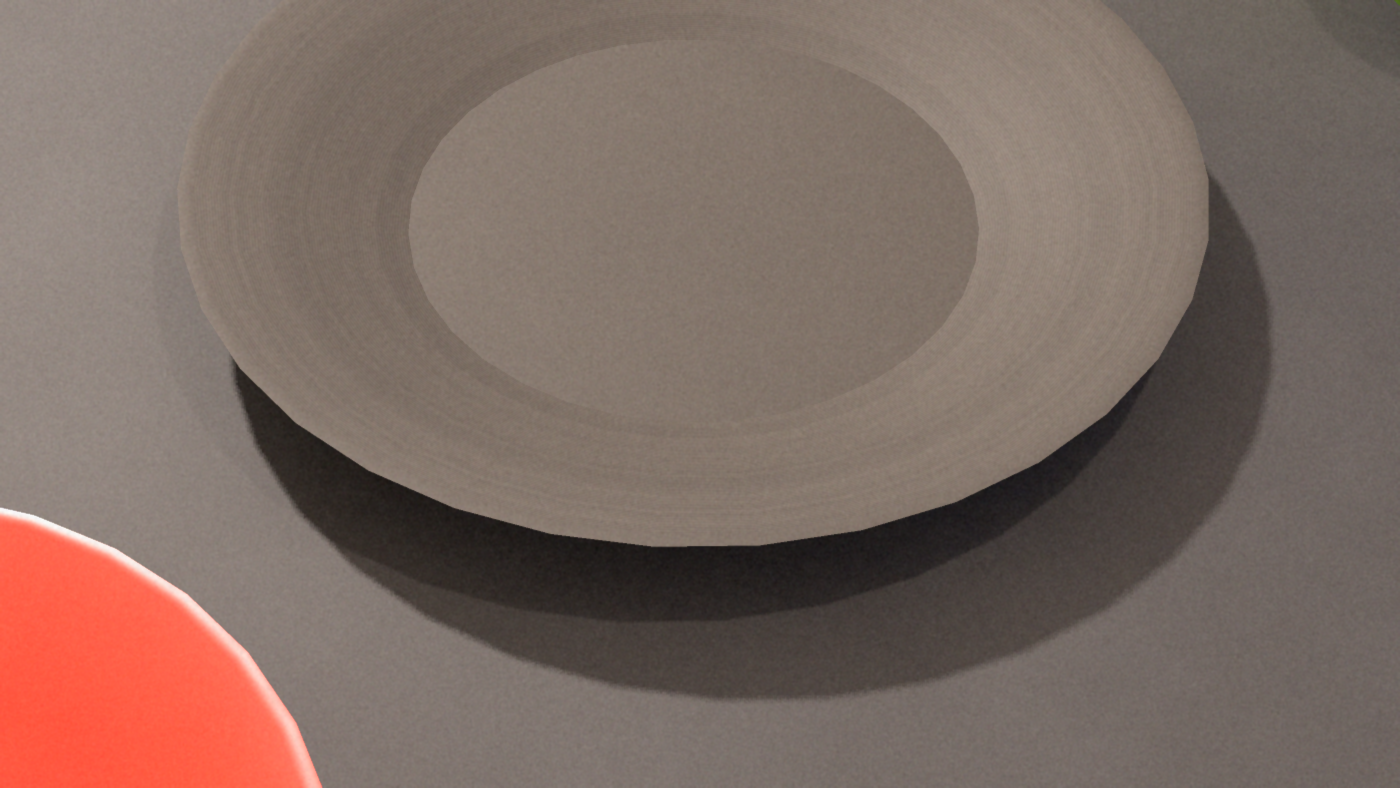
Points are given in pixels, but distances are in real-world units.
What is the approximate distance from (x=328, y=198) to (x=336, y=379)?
57 mm

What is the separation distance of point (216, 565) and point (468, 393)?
56 millimetres

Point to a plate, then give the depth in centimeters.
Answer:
(694, 248), 46.4 centimeters

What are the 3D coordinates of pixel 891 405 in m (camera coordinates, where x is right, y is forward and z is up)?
(0.036, 0.428, -0.002)

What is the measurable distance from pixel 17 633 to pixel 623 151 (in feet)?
0.556

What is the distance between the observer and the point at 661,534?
0.390m

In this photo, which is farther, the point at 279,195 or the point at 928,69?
the point at 928,69

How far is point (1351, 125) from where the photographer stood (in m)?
0.499

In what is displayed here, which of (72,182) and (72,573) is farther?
(72,182)

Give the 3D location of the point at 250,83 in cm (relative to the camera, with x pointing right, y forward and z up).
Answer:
(-9.4, 47.6, 6.5)

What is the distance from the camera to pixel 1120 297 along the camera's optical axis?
437mm

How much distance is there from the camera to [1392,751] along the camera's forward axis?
1.262 feet

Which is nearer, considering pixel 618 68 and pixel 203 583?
pixel 203 583

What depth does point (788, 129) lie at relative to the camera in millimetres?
490

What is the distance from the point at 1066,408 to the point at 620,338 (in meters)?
0.089

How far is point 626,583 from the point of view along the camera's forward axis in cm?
40.8

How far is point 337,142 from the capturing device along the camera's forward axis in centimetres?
47.5

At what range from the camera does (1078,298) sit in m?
0.441
